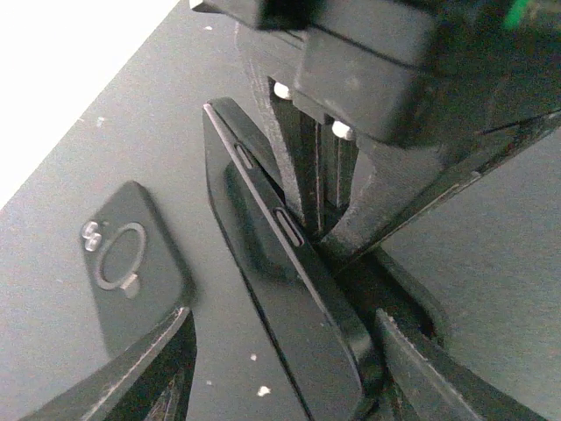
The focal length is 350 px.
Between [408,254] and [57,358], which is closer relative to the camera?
[408,254]

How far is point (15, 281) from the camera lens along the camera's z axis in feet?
1.18

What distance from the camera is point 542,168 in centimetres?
15.5

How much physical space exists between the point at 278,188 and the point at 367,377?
0.220ft

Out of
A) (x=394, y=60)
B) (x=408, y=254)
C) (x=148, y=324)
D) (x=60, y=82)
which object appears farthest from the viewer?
(x=60, y=82)

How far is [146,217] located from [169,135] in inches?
3.89

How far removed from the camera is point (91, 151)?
0.41m

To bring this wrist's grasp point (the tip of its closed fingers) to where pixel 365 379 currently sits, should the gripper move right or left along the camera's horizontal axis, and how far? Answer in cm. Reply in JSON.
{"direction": "right", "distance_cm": 2.0}

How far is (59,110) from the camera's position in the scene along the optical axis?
46.5 centimetres

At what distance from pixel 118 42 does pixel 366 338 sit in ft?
1.73

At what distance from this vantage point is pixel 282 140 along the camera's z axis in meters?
0.09

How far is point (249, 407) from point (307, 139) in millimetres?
144

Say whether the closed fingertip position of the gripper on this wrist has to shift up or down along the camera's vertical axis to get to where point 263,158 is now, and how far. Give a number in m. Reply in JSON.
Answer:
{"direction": "up", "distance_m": 0.054}

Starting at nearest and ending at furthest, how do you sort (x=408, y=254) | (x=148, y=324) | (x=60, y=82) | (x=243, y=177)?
1. (x=243, y=177)
2. (x=408, y=254)
3. (x=148, y=324)
4. (x=60, y=82)

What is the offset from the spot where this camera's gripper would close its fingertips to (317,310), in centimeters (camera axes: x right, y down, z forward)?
(1.0, -0.4, 0.8)

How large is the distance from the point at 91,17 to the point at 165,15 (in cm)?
9.7

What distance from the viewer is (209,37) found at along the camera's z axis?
0.39 metres

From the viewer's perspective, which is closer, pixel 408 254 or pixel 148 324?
pixel 408 254

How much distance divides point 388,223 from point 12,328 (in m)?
0.38

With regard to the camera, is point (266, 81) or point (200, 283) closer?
point (266, 81)

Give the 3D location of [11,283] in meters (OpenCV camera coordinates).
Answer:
(-0.285, 0.075, 0.360)

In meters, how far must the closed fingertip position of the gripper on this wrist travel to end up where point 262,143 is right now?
0.08

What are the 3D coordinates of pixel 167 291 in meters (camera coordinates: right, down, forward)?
(-0.075, 0.052, 0.226)

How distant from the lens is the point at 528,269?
14.1 cm

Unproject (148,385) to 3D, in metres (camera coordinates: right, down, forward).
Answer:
(-0.025, 0.032, 0.063)

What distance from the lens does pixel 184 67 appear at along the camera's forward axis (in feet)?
1.26

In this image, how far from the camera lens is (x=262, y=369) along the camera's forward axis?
7.07 inches
